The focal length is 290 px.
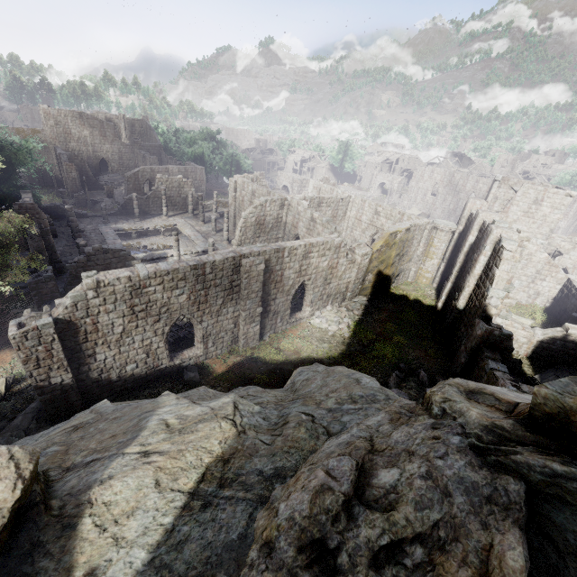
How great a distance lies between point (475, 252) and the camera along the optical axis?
20.6 meters

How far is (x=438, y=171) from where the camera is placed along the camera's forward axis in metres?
62.8

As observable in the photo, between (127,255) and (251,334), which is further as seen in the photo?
(127,255)

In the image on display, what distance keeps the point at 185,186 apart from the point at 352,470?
44.0m

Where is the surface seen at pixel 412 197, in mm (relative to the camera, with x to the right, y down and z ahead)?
(29058, -21238, 67625)

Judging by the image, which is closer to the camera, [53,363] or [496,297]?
[53,363]

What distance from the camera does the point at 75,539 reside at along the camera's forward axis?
2980mm

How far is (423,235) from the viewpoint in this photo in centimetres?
2742

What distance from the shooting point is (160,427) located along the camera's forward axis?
14.3 feet

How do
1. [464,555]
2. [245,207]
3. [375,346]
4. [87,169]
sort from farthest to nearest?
1. [87,169]
2. [245,207]
3. [375,346]
4. [464,555]

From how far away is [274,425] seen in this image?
4625 millimetres

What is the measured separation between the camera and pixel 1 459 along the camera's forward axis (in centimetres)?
292

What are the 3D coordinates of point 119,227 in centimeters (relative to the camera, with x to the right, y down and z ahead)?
(-1939, -698, 3309)

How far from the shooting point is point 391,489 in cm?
238

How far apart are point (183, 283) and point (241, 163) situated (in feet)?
166

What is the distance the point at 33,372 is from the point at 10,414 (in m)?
4.57

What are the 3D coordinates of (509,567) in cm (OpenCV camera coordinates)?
(133, 168, 174)

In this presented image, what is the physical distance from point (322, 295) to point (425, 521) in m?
19.7

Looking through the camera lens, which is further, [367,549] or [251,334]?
[251,334]

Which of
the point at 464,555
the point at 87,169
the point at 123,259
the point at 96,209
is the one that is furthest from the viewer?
the point at 87,169

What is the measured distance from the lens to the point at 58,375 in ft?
39.4

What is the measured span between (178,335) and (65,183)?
4837 centimetres

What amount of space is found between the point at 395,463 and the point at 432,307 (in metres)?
25.3
